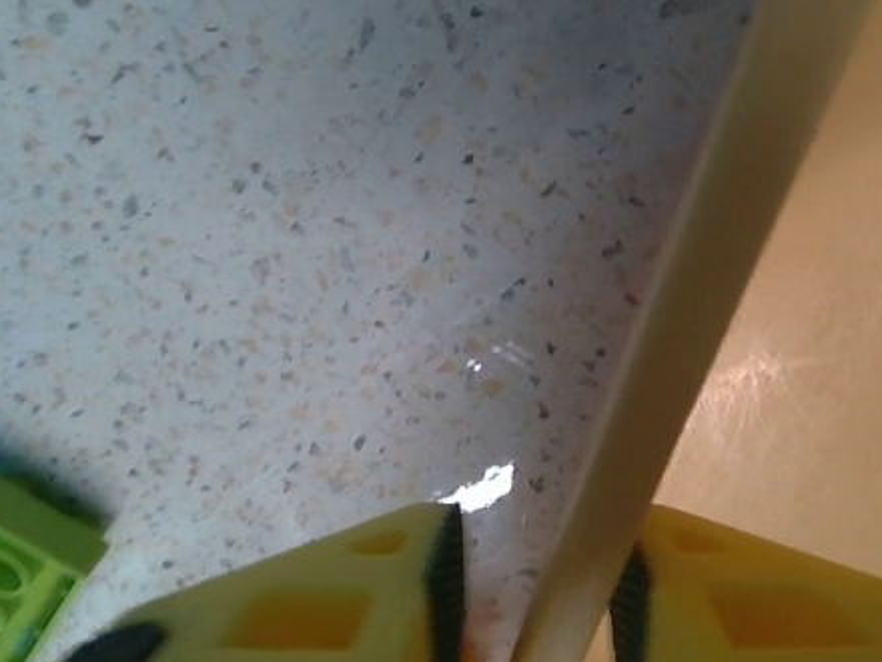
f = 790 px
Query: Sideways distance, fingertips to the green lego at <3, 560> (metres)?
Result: Left: 0.108 metres
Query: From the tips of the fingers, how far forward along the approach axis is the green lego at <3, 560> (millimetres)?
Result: Approx. 45 millimetres
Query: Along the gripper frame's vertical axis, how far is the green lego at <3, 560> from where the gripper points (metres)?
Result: Down: 0.054 metres
